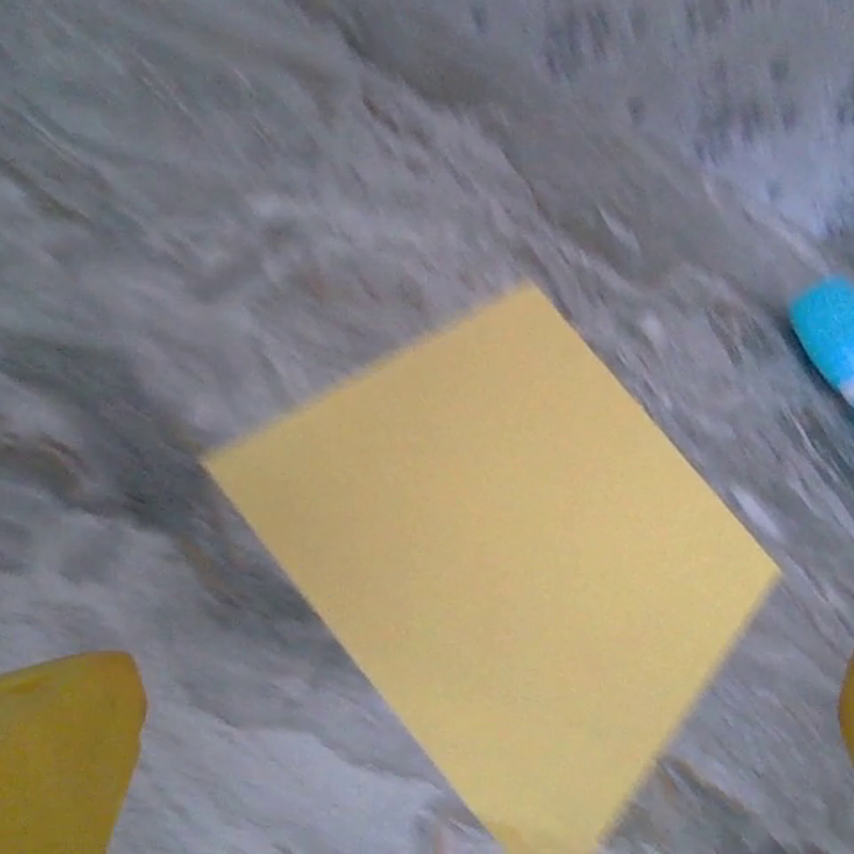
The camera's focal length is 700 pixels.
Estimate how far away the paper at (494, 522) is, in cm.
27.9
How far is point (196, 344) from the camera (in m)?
0.265
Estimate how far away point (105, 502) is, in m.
0.226
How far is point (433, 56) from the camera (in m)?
0.415
